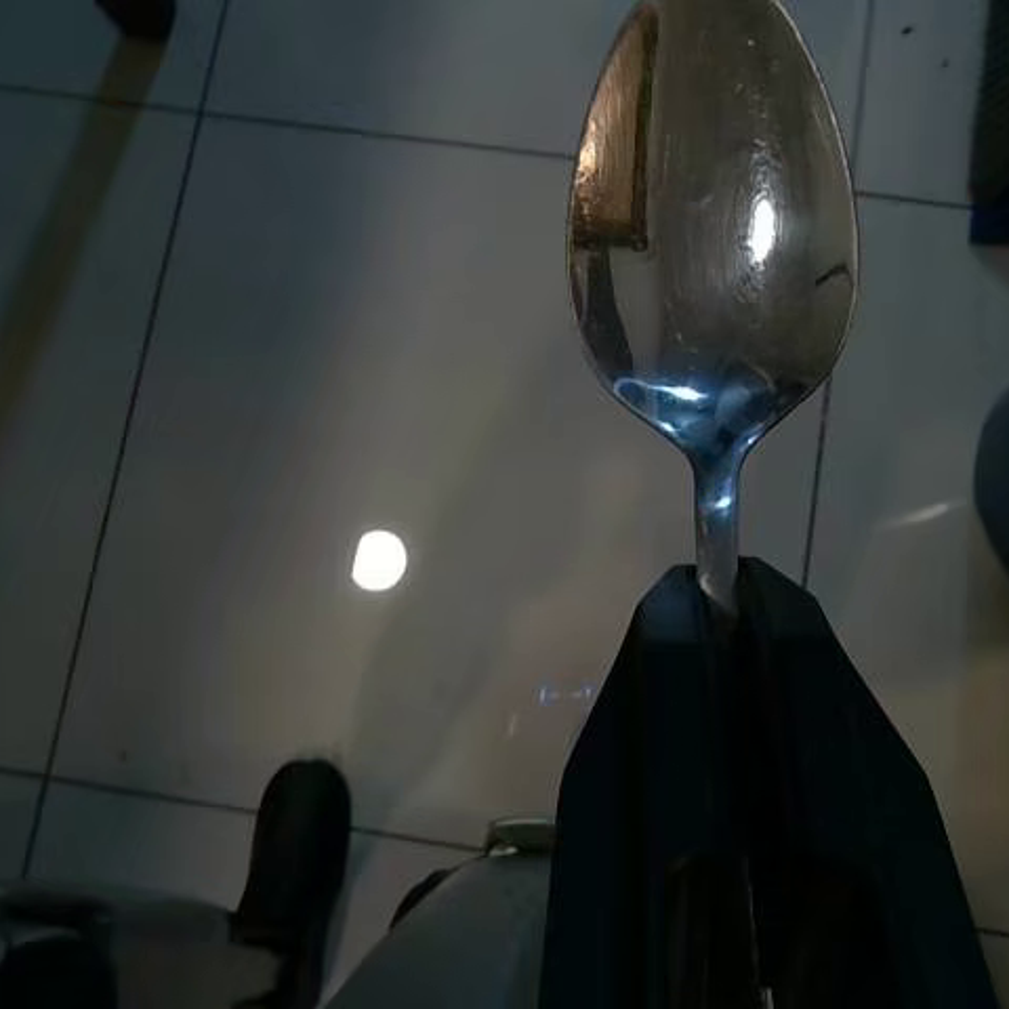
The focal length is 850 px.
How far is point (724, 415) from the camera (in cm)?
11.3
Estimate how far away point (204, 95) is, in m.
0.712
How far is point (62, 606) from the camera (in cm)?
65.3
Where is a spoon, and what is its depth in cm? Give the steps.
Location: (709, 209)
Edges: (572, 303), (854, 303)
Apparent size = 854 - 572 = 282 px
Real size ≈ 3.8 cm
Distance from the camera = focal length · real size / apparent size = 850 · 3.8 / 282 = 11.5 cm
